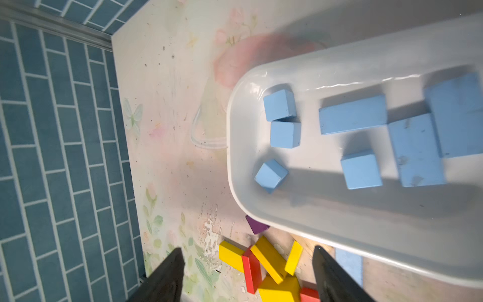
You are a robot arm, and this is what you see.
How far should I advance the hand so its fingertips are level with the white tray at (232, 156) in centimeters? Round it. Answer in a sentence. Moving straight along its axis, the tool tip reaches the level of the white tray at (232, 156) after 13 centimetres.
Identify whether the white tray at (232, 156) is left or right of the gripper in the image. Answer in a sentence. The side of the gripper that the white tray at (232, 156) is on is the left.
